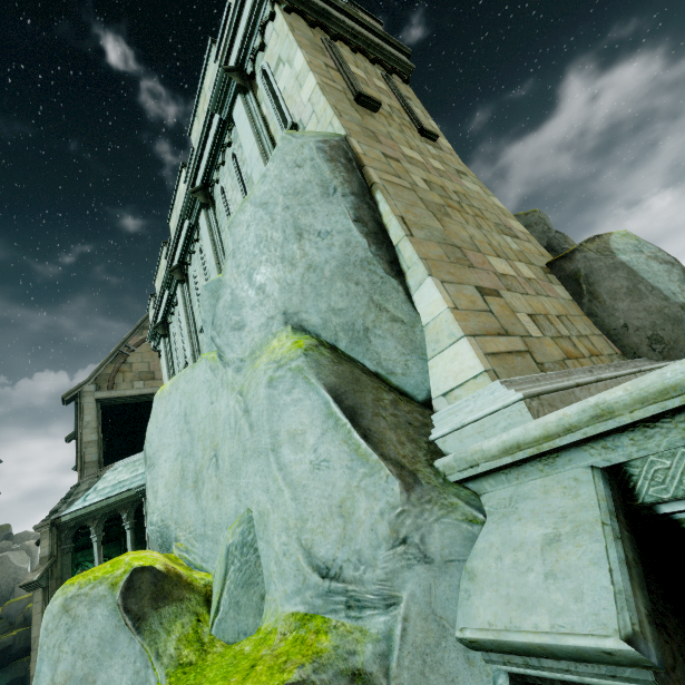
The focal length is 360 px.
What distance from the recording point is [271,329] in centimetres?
386

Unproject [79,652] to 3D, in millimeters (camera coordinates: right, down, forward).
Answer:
(-1925, 2262, 2628)

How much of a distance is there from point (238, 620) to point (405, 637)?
132cm

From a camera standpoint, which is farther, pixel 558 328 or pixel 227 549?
pixel 558 328

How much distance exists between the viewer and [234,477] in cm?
335

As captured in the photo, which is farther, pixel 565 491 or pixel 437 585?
pixel 437 585

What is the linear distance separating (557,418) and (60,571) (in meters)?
18.1

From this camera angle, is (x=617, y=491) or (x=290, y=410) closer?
(x=617, y=491)

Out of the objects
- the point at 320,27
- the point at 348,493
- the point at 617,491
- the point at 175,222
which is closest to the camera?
the point at 617,491

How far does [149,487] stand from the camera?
467 centimetres

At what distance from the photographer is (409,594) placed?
2156 millimetres

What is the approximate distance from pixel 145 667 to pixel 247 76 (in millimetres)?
9289

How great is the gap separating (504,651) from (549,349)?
9.29 feet

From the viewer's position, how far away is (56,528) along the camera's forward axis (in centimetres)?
1364

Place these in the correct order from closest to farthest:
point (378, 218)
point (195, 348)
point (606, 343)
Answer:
point (378, 218) < point (606, 343) < point (195, 348)

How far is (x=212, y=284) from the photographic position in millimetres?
5748

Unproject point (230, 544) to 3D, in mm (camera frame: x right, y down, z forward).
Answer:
(-929, 1656, 2951)

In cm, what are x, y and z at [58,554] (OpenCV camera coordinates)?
(-1067, 793, 1343)

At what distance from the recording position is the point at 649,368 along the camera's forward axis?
13.1 feet

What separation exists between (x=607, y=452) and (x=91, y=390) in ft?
67.7

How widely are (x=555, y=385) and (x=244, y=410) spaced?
2.64 metres

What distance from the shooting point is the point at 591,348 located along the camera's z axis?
4.45 m

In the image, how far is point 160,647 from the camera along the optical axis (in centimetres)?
252
